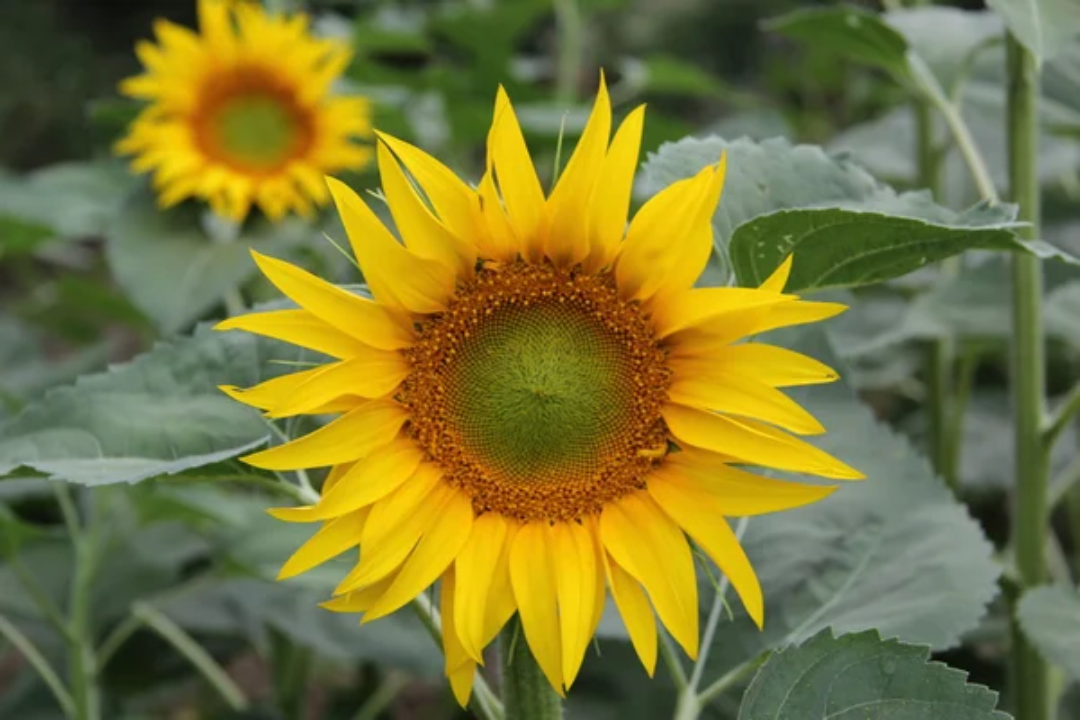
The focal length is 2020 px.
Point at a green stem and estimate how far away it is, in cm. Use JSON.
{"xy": [954, 126], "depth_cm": 81.7}
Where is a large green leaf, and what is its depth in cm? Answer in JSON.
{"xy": [821, 216], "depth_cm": 60.5}
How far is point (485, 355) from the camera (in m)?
0.618
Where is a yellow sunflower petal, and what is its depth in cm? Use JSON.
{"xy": [753, 443], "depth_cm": 58.0}
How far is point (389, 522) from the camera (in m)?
0.586
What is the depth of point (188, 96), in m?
1.155
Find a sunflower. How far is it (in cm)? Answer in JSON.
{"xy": [537, 400], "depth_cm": 61.4}
